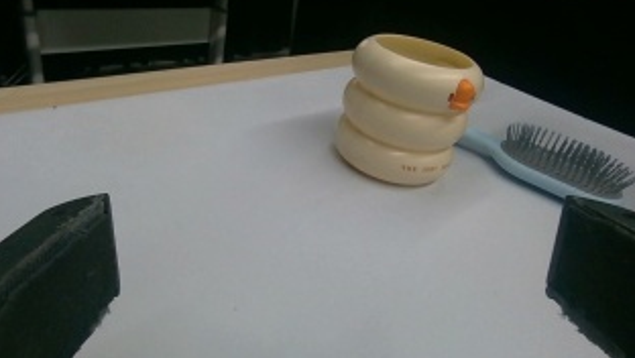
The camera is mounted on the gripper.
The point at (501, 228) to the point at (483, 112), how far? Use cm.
25.6 cm
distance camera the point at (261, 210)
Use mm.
303 mm
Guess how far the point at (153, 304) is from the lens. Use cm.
21.8 cm
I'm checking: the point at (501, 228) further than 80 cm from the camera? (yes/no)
no
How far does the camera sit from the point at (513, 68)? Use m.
0.873 m
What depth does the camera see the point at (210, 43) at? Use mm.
2028 mm
